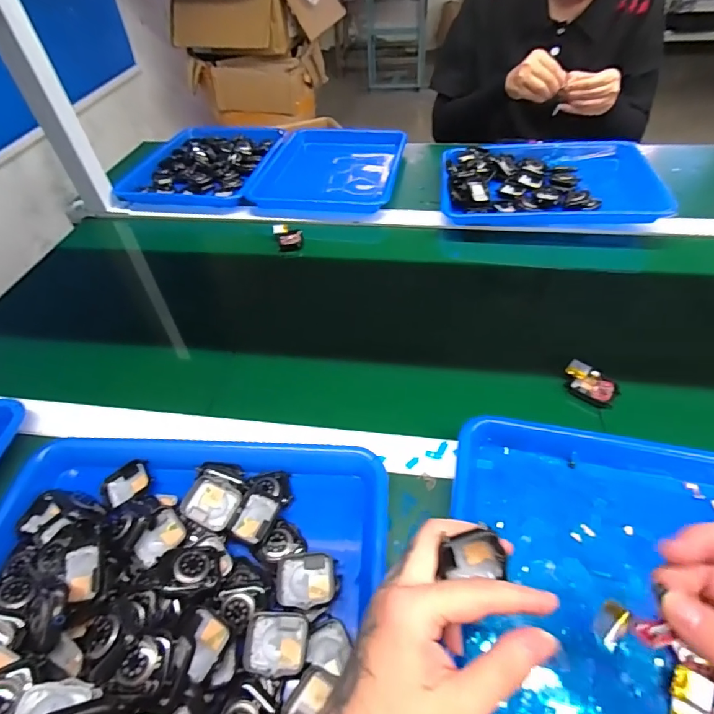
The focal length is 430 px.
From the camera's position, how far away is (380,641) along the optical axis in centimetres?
21.4

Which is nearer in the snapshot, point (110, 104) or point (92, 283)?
point (92, 283)

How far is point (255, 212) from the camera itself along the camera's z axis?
2.426 feet

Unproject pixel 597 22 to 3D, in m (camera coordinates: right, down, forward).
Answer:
(0.461, -0.640, 0.832)

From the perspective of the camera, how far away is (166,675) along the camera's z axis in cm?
27.7

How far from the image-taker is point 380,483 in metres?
0.375

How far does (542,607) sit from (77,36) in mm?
1707

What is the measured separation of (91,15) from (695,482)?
183.3cm

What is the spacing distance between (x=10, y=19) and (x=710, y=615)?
89.7cm

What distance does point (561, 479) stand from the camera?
1.278 ft

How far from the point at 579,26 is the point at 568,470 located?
0.900 meters

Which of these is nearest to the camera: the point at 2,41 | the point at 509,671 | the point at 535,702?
the point at 509,671

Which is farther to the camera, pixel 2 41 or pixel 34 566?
pixel 2 41

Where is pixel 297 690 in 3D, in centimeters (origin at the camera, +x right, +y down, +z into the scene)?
(-4.0, 22.1, 28.8)

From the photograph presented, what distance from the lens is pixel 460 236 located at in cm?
69.9

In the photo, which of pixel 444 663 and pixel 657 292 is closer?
pixel 444 663

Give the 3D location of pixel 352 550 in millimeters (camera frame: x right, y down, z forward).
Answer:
(-4, 161, 362)

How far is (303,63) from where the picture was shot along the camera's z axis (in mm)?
1689

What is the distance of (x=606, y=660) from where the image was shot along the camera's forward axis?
0.303 m

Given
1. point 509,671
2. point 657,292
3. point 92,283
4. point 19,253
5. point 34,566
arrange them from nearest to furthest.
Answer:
point 509,671 → point 34,566 → point 92,283 → point 657,292 → point 19,253

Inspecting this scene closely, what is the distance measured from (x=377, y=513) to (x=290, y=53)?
1.825 meters

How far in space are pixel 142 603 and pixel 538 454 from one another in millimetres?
345

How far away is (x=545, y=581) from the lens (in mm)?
335
